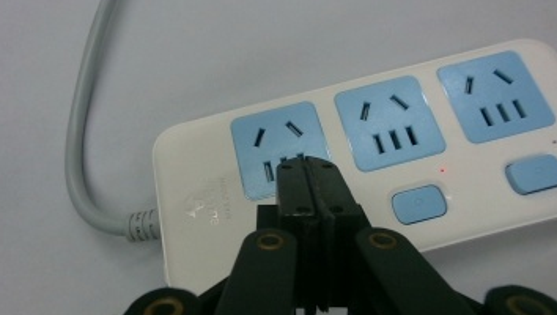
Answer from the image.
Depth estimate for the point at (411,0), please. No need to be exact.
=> roughly 0.19 m
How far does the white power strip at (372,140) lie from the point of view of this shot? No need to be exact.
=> roughly 0.13 m
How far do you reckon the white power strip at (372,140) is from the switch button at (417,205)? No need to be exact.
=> roughly 0.03 m
